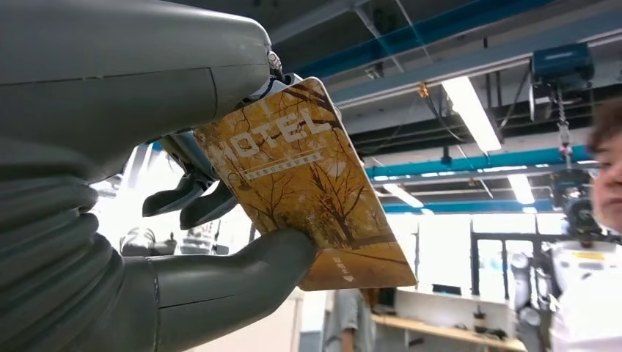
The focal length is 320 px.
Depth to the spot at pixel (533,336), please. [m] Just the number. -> 1.61
